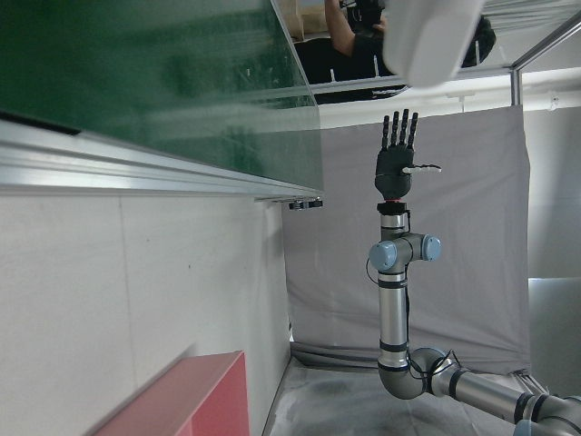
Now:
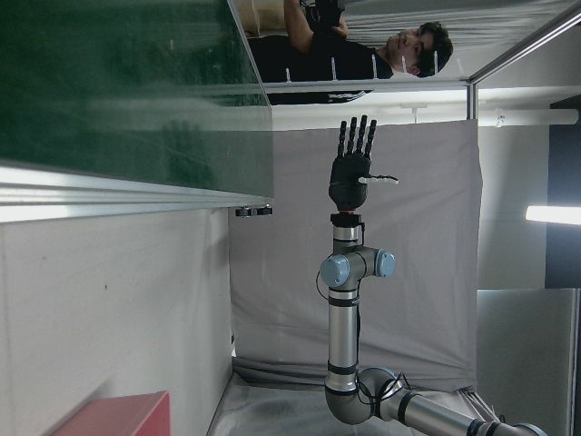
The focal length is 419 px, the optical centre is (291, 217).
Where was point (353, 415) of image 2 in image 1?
[406, 390]
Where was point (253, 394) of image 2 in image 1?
[311, 375]
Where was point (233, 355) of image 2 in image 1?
[291, 340]
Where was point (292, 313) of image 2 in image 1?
[345, 300]
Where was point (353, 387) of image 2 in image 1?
[405, 363]
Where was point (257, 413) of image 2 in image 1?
[315, 391]
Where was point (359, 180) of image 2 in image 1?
[404, 170]
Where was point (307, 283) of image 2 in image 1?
[358, 271]
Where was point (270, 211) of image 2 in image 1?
[320, 203]
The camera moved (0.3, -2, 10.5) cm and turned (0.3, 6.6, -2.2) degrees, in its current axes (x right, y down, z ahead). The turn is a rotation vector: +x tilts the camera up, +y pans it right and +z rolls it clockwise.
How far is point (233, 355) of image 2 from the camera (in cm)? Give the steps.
Match in image 1: (291, 340)
Lens distortion: small
With the camera's turn undone = (291, 340) rotated by (-0.3, -6.6, 2.2) degrees = (238, 342)
Disparity in y = 342 − 355 = -13 px
Pixels from centre = 342 − 217 = 125 px
Depth = (focal length × move down − pixels from centre × move ahead) / disparity = (419 × (-2) − 125 × 10.5) / (-13) = (-838 − 1312.5) / (-13) = -2150.5 / (-13) = 165.4 cm
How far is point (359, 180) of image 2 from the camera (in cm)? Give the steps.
Match in image 1: (404, 170)
Lens distortion: small
With the camera's turn undone = (404, 170) rotated by (-0.3, -6.6, 2.2) degrees = (355, 177)
Disparity in x = 355 − 359 = -4 px, too small to triangulate
Estimated depth ≈ 115.9 cm
